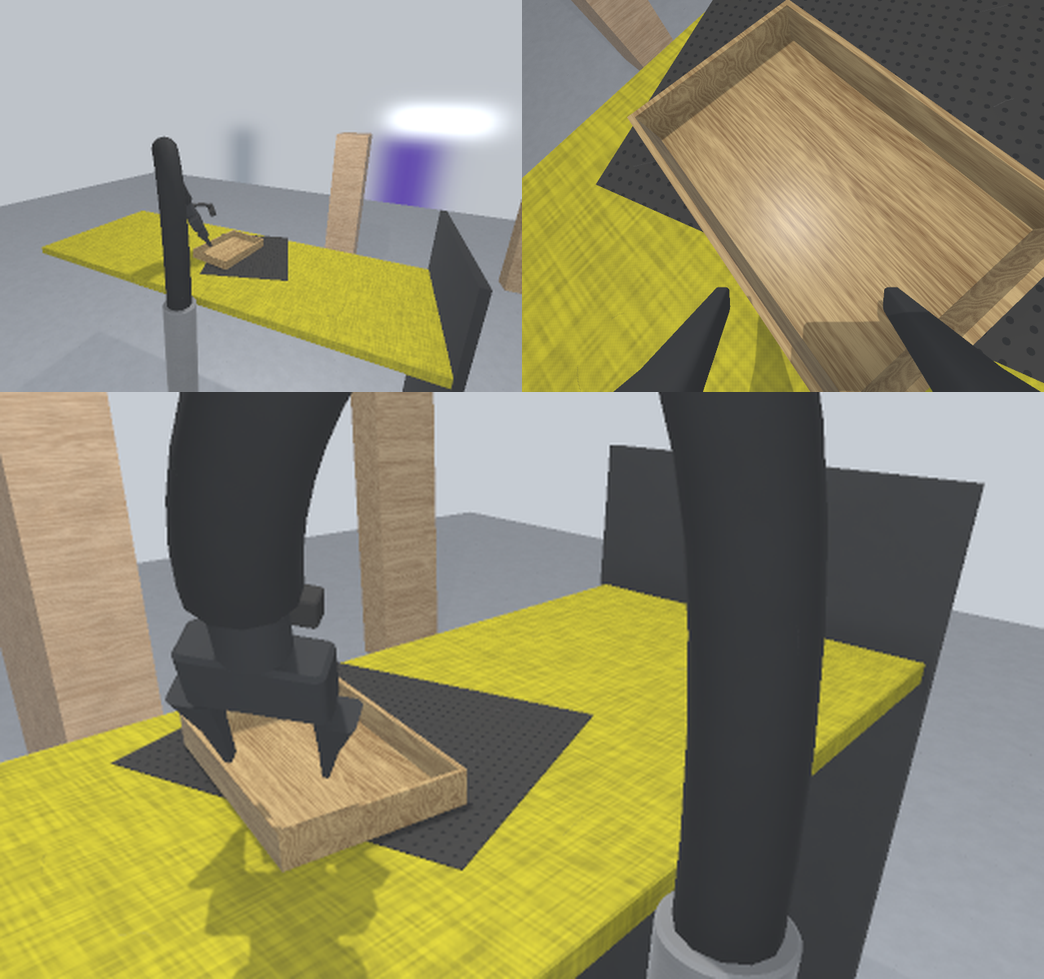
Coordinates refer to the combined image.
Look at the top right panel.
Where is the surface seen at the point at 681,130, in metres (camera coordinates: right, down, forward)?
(-0.088, -0.056, 0.203)

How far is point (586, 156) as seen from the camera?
0.709ft

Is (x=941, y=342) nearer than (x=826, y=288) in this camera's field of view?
Yes

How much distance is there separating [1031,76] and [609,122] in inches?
13.90

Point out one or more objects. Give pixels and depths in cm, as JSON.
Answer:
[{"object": "tray", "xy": [843, 199], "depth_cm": 16.5}]

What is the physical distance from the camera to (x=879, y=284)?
145 millimetres

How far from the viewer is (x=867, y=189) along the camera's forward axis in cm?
16.4

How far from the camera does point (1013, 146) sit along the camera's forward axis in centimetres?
16.1

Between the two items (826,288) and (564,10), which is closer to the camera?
(826,288)

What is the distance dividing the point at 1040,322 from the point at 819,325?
12.2 cm

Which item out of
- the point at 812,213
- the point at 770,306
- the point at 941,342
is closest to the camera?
the point at 941,342

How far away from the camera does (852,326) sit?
14.0cm

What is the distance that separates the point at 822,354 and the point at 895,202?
106 millimetres

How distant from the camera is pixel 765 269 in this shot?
0.158 metres

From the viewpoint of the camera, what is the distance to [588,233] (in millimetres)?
191

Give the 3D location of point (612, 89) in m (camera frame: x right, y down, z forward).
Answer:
(-1.094, -0.681, 1.507)

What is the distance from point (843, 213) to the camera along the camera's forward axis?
162 millimetres

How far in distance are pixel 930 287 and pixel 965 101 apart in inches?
5.48
